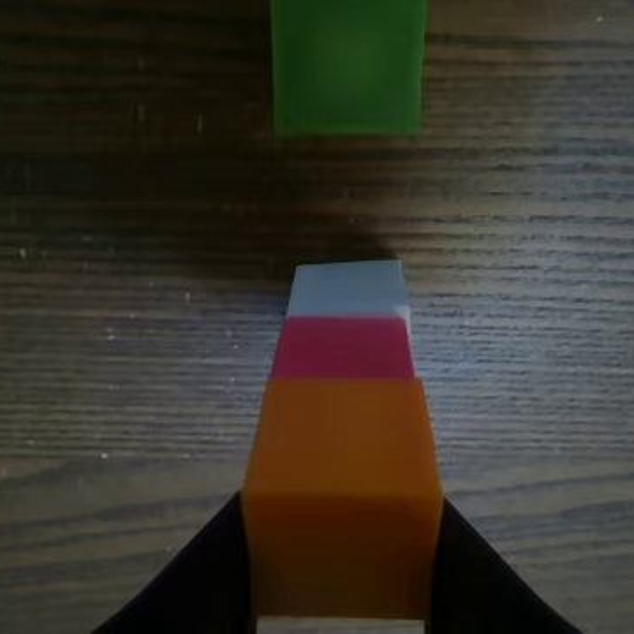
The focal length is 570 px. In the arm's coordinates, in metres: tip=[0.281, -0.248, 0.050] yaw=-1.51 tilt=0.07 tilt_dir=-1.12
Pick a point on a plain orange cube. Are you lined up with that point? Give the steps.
Plain orange cube: at (346, 448)
Going straight down, the gripper lands at: (335, 529)
Gap right in the image: about 0.001 m
Gap up in the image: about 0.022 m
Image right, in the arm's axes = (cos(yaw), sin(yaw)) = (cos(-1.51), sin(-1.51)) = (0.061, -0.998)
Image up, in the arm's axes = (-sin(yaw), cos(yaw)) = (0.998, 0.061)
Move = gap right * image right + gap up * image up = 0.001 * (0.061, -0.998) + 0.022 * (0.998, 0.061) = (0.022, 0.000) m
New position = tip + move = (0.281, -0.248) + (0.022, 0.000) = (0.303, -0.248) m
Length of the move = sqrt(0.022^2 + 0.000^2) = 0.022 m
Lined up (within 0.02 m)? 0.022 >= 0.02, so no
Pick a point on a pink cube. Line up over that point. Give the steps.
Pink cube: at (346, 346)
Going straight down, the gripper lands at: (335, 529)
Gap right in the image: about 0.001 m
Gap up in the image: about 0.024 m
Image right, in the arm's axes = (cos(yaw), sin(yaw)) = (cos(-1.51), sin(-1.51)) = (0.061, -0.998)
Image up, in the arm's axes = (-sin(yaw), cos(yaw)) = (0.998, 0.061)
Move = gap right * image right + gap up * image up = 0.001 * (0.061, -0.998) + 0.024 * (0.998, 0.061) = (0.024, 0.000) m
New position = tip + move = (0.281, -0.248) + (0.024, 0.000) = (0.305, -0.248) m
Length of the move = sqrt(0.024^2 + 0.000^2) = 0.024 m
Lined up before the move (within 0.02 m)? 0.024 >= 0.02, so no
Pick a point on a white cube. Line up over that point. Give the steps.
White cube: at (347, 287)
Going straight down, the gripper lands at: (335, 529)
Gap right in the image: about 0.003 m
Gap up in the image: about 0.025 m
Image right, in the arm's axes = (cos(yaw), sin(yaw)) = (cos(-1.51), sin(-1.51)) = (0.061, -0.998)
Image up, in the arm's axes = (-sin(yaw), cos(yaw)) = (0.998, 0.061)
Move = gap right * image right + gap up * image up = 0.003 * (0.061, -0.998) + 0.025 * (0.998, 0.061) = (0.025, -0.001) m
New position = tip + move = (0.281, -0.248) + (0.025, -0.001) = (0.306, -0.249) m
Length of the move = sqrt(0.025^2 + (-0.001)^2) = 0.025 m
Lined up before the move (within 0.02 m)? 0.025 >= 0.02, so no
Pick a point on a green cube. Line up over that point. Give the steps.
Green cube: at (347, 66)
Going straight down, the gripper lands at: (335, 529)
Gap right in the image: about 0.002 m
Gap up in the image: about 0.071 m
Image right, in the arm's axes = (cos(yaw), sin(yaw)) = (cos(-1.51), sin(-1.51)) = (0.061, -0.998)
Image up, in the arm's axes = (-sin(yaw), cos(yaw)) = (0.998, 0.061)
Move = gap right * image right + gap up * image up = 0.002 * (0.061, -0.998) + 0.071 * (0.998, 0.061) = (0.071, 0.002) m
New position = tip + move = (0.281, -0.248) + (0.071, 0.002) = (0.352, -0.246) m
Length of the move = sqrt(0.071^2 + 0.002^2) = 0.071 m
Lined up before the move (within 0.02 m)? 0.071 >= 0.02, so no
